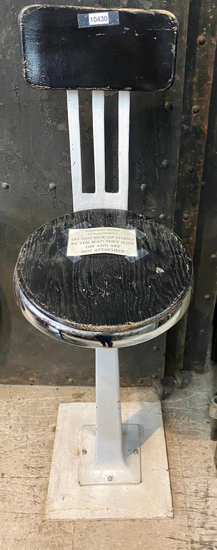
camera to the square metal base plate at pixel (109, 494) distance pls
a) 136.7 centimeters
b) 626.3 centimeters
c) 63.9 centimeters
d) 292.7 centimeters
a) 136.7 centimeters
Length of the straight line joining the chrome seat rim at pixel (94, 336) and the metal backrest at pixel (98, 69)?
a) 54.1 centimeters
b) 95.0 centimeters
a) 54.1 centimeters
Please estimate how far the round wooden seat at pixel (103, 282) lies from the square metal base plate at pixel (109, 494).
a) 62.4 centimeters
b) 109.9 centimeters
c) 340.0 centimeters
d) 193.2 centimeters
a) 62.4 centimeters
What's the 3D distance the 10430 number tag at pixel (98, 18) to the spot at pixel (46, 294)?
a) 149.4 centimeters
b) 75.7 centimeters
c) 53.8 centimeters
d) 106.3 centimeters
c) 53.8 centimeters
